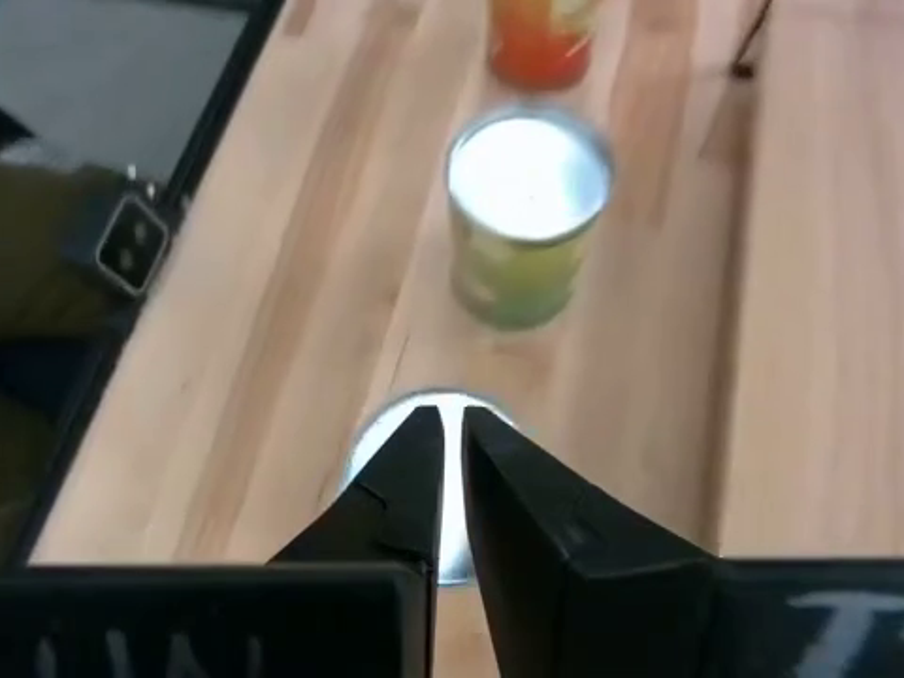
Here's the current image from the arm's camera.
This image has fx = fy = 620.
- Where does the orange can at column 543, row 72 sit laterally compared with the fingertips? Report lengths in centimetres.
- 7 centimetres right
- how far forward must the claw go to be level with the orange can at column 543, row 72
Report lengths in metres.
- 0.30 metres
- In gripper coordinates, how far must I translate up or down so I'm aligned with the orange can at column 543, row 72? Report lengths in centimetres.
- 7 centimetres up
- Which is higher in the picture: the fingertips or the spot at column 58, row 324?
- the spot at column 58, row 324
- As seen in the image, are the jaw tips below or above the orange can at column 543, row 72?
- below
